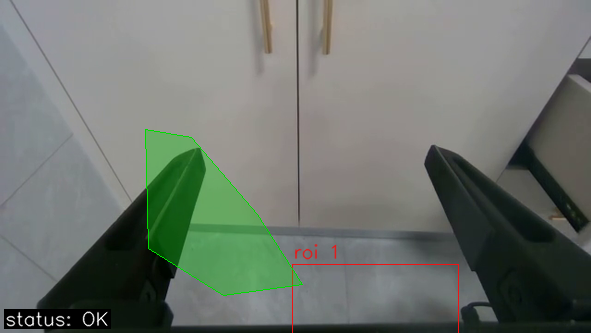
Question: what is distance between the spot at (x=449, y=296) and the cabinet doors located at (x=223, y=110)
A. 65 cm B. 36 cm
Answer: A.

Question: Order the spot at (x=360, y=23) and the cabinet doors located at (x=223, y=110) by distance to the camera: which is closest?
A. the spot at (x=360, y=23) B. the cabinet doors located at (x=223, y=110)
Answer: A.

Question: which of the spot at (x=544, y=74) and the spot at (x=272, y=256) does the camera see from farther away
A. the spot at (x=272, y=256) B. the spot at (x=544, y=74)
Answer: A.

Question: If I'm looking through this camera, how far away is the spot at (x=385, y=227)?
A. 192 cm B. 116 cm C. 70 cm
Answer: C.

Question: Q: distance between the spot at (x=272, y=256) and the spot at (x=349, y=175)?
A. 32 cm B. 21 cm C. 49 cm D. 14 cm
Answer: A.

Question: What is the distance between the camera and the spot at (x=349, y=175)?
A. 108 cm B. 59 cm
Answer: B.

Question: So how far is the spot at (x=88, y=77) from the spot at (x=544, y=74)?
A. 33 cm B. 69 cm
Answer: B.

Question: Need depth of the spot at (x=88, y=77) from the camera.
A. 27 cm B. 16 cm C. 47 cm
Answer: C.

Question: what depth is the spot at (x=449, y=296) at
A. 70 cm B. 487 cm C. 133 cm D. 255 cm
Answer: A.

